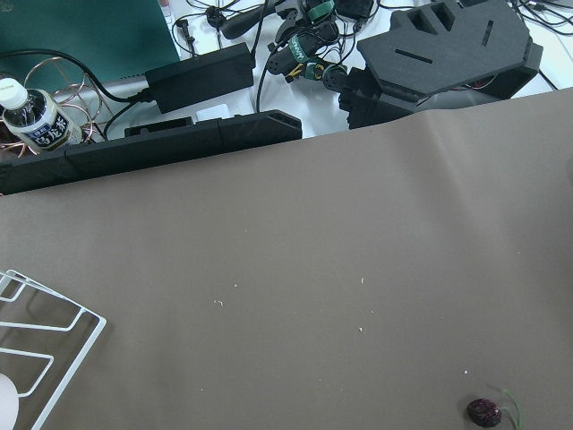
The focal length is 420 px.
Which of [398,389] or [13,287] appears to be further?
[13,287]

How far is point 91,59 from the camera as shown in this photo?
24.50 inches

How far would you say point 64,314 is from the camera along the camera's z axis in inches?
18.46

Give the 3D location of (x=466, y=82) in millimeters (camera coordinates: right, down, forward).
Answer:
(246, -184, 568)

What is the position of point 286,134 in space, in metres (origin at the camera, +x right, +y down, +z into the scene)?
(0.000, -0.109, 0.550)

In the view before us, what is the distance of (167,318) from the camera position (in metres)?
0.467

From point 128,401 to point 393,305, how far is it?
303mm

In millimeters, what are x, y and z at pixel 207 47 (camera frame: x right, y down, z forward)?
(-144, -305, 751)

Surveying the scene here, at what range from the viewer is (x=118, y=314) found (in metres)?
0.469

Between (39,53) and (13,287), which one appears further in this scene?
(39,53)

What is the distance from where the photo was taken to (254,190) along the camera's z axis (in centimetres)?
52.7

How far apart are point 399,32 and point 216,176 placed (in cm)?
33.6

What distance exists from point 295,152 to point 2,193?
0.391 m

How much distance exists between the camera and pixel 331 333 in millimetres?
459

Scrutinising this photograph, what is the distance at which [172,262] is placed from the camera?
491mm

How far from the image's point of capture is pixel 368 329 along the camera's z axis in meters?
0.461

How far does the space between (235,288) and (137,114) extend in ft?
1.235

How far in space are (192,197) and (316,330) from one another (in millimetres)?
222

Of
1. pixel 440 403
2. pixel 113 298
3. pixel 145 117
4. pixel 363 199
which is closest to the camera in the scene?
pixel 440 403

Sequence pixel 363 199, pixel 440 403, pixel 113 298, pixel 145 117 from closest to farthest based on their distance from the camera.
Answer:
pixel 440 403
pixel 113 298
pixel 363 199
pixel 145 117

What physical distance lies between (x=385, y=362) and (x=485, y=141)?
1.040ft

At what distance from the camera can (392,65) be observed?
1.885 feet

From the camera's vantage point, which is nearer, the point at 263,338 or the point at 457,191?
the point at 263,338
